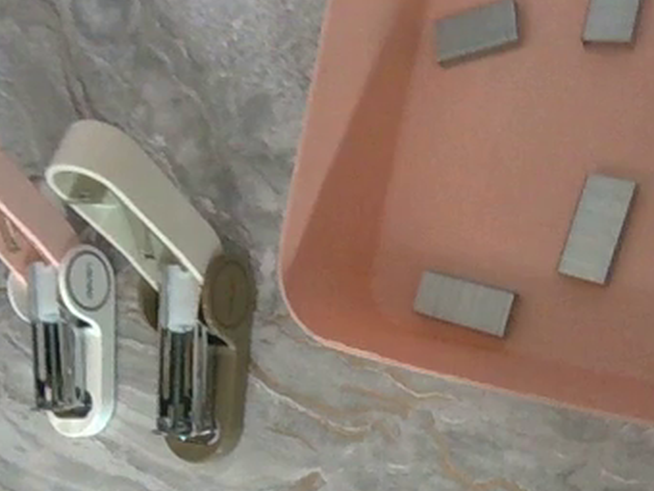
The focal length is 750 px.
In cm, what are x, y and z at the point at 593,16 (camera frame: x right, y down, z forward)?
(6.8, -5.9, 20.2)

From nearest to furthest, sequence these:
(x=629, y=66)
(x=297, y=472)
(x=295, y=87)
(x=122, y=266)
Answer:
(x=629, y=66)
(x=297, y=472)
(x=295, y=87)
(x=122, y=266)

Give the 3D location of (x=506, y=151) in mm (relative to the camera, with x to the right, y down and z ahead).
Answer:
(49, -25, 211)

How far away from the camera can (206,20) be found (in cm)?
26.9

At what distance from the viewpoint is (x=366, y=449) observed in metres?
0.216

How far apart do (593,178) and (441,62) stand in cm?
5.6

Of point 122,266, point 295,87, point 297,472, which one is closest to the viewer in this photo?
point 297,472

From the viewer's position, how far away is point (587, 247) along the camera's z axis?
0.192 m

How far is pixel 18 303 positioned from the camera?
0.262 meters

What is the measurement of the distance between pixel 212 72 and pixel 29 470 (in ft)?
0.532

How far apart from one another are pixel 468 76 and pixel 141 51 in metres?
0.126

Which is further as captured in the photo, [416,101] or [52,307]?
[52,307]

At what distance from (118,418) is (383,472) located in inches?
3.98

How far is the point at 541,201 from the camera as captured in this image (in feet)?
0.670

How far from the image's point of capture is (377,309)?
21.8 cm

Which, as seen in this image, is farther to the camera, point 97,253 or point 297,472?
point 97,253

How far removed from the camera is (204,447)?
0.759 feet

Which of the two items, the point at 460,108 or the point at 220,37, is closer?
the point at 460,108

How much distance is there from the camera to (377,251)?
0.222 metres

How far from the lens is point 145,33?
0.921 ft

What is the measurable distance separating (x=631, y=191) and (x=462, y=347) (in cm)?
5.7

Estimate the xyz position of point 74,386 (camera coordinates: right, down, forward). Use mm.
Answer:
(-89, 49, 256)

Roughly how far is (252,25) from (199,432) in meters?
0.136
